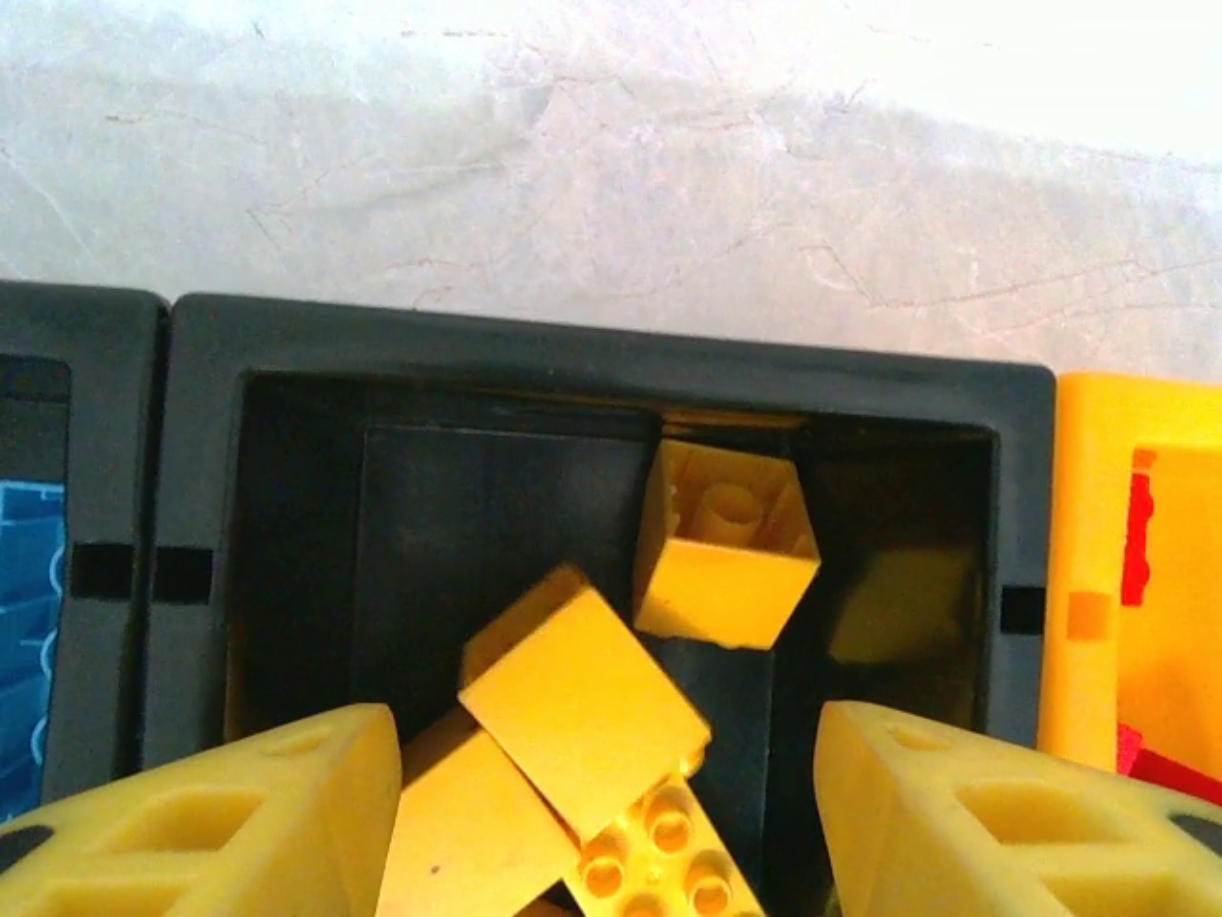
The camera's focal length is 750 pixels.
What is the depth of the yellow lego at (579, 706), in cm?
14.7
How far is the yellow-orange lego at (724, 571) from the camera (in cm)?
16.2
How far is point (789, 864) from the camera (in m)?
0.160
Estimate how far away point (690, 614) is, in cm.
15.9
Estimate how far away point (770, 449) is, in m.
0.173
